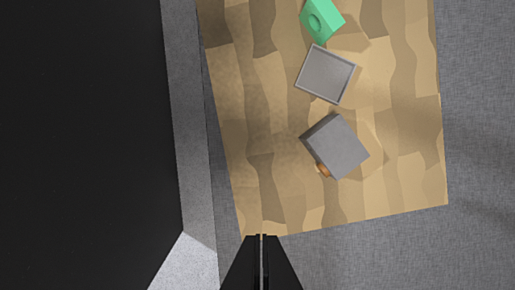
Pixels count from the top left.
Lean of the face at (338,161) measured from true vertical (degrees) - 90°
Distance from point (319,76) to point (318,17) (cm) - 9.7 cm
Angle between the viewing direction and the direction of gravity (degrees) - 6°
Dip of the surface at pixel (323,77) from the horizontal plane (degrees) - 0°
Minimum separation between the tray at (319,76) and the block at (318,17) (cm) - 0.5 cm
